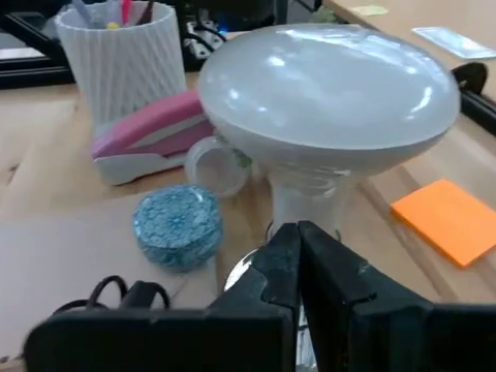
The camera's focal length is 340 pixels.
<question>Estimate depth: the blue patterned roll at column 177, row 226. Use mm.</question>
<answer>229 mm.</answer>
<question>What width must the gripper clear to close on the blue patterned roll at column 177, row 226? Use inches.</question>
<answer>The blue patterned roll at column 177, row 226: about 2.3 in.</answer>
